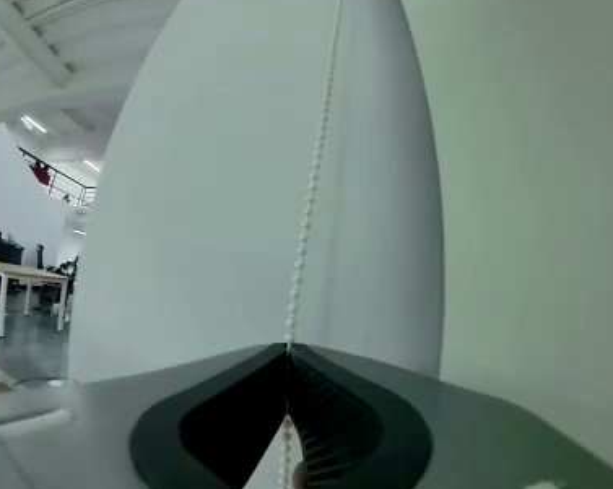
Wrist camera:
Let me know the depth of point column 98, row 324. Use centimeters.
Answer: Roughly 11.6 centimeters from the viewpoint.
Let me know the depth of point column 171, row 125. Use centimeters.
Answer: Roughly 13.7 centimeters from the viewpoint.
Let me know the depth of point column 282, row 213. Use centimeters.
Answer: Roughly 13.1 centimeters from the viewpoint.
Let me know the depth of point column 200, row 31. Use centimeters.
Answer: Roughly 15.3 centimeters from the viewpoint.
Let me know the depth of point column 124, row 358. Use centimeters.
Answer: Roughly 11.4 centimeters from the viewpoint.
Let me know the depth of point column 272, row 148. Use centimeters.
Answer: Roughly 13.8 centimeters from the viewpoint.
